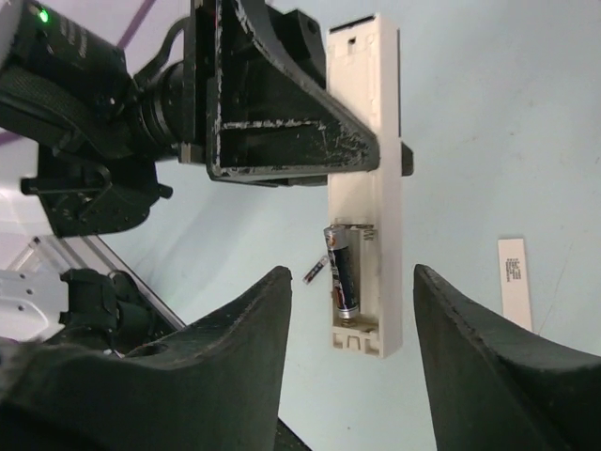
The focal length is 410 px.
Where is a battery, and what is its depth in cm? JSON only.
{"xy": [337, 241], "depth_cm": 17.7}
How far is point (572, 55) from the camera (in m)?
0.545
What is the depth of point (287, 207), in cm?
57.6
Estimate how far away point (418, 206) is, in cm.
52.2
